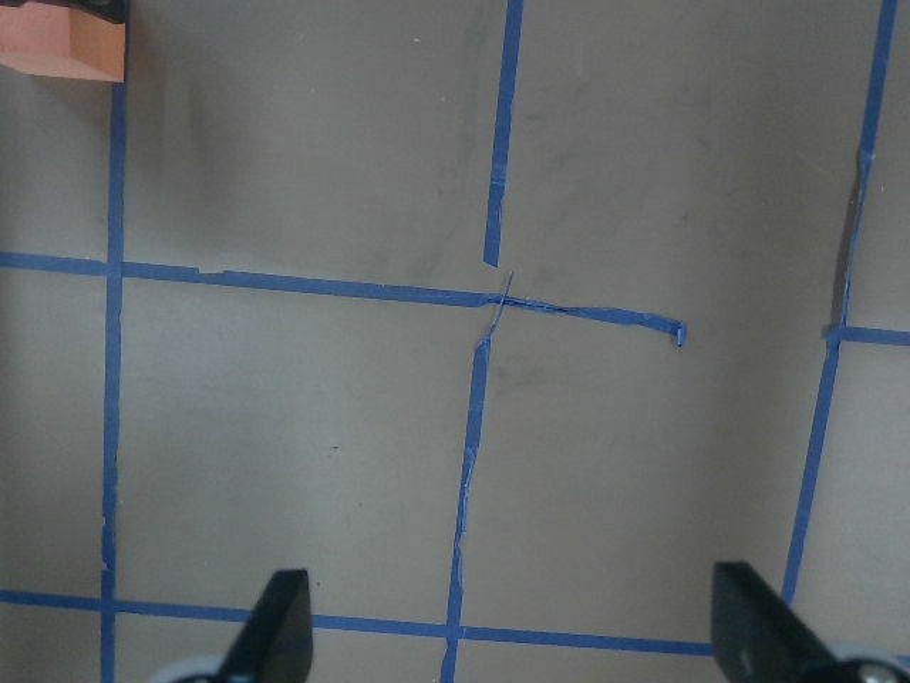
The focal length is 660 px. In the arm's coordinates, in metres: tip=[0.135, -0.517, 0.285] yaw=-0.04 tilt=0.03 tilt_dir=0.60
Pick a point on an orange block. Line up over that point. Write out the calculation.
Orange block: at (46, 39)
Where the gripper would land: (467, 393)
Error right in the picture ≈ -0.226 m
Error up in the picture ≈ 0.210 m
Picture right, in the arm's axes = (cos(yaw), sin(yaw)) = (cos(-0.04), sin(-0.04)) = (0.999, -0.040)
Picture up, in the arm's axes = (-sin(yaw), cos(yaw)) = (0.040, 0.999)
Move = error right × picture right + error up × picture up = -0.226 × (0.999, -0.040) + 0.210 × (0.040, 0.999) = (-0.217, 0.219) m
New position = tip + move = (0.135, -0.517) + (-0.217, 0.219) = (-0.082, -0.298) m
Length of the move = √((-0.217)² + 0.219²) = 0.308 m
Already lined up (within 0.02 m)? 0.308 ≥ 0.02, so no
